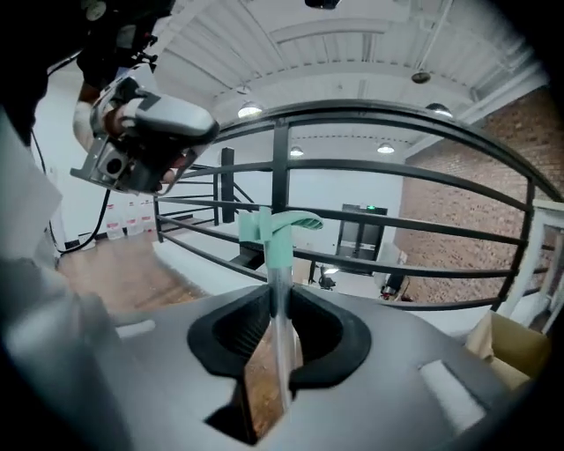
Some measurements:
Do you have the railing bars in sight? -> yes
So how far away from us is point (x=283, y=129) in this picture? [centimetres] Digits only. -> 44.8
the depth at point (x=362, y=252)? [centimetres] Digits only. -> 522.8
